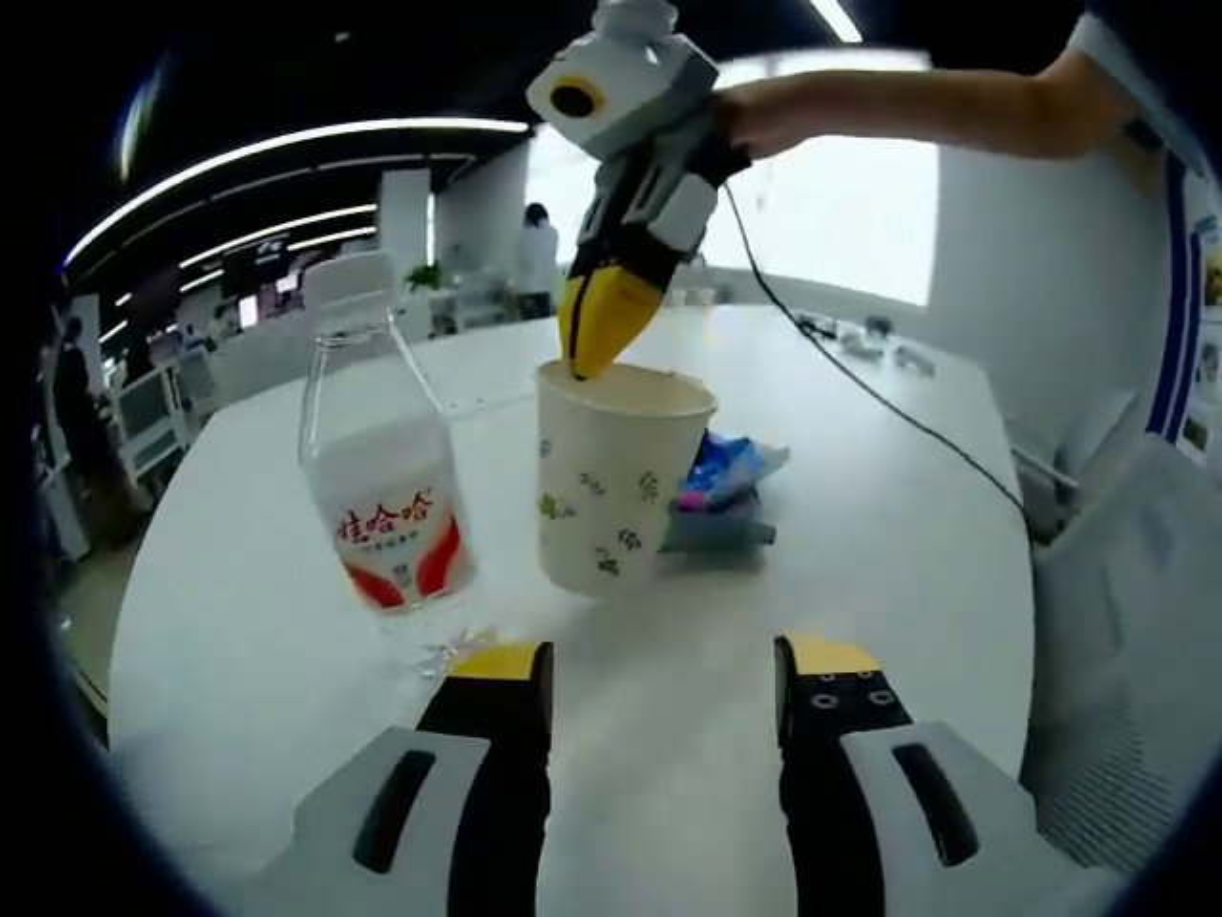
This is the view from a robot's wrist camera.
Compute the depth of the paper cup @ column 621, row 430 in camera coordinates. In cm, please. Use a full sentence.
The camera sees the paper cup @ column 621, row 430 at a depth of 13.6 cm.
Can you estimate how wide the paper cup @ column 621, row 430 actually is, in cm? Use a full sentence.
The estimated width of the paper cup @ column 621, row 430 is 5.7 cm.
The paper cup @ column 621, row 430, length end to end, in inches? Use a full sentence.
The span of the paper cup @ column 621, row 430 along its longest direction is 3.8 in.
